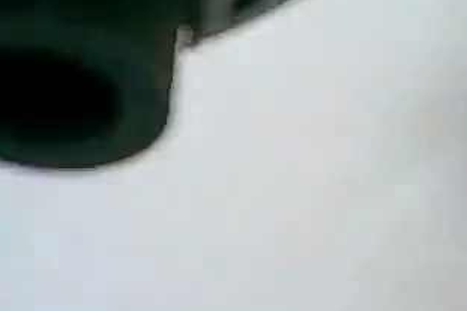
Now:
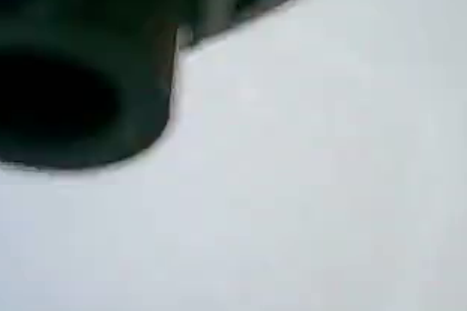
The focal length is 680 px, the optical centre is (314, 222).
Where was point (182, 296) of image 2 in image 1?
out of view
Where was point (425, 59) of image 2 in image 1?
out of view
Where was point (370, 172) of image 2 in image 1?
out of view
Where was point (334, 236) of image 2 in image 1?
out of view
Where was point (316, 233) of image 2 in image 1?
out of view
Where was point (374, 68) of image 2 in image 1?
out of view
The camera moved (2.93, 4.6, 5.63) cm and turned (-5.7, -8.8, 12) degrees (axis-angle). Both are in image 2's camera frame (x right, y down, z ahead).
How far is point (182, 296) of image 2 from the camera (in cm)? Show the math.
In image 1: out of view, so can't triangulate
Estimated depth ≈ 20.4 cm
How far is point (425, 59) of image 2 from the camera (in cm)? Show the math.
In image 1: out of view, so can't triangulate
Estimated depth ≈ 17.3 cm
